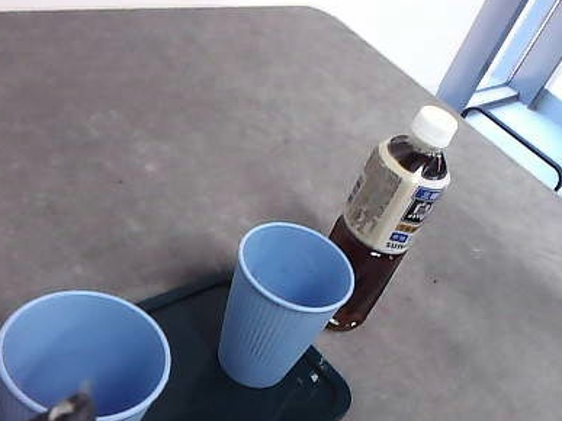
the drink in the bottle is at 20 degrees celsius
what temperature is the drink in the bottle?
the drink is at 20 degrees celsius.

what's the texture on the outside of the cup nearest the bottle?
it has fine ridges running up and down its side.

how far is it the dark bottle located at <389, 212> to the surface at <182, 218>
21.1 cm

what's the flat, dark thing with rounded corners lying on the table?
it looks like a dark tray.

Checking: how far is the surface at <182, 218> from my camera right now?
62.4 cm

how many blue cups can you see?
two blue cups

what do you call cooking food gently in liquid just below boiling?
simmering

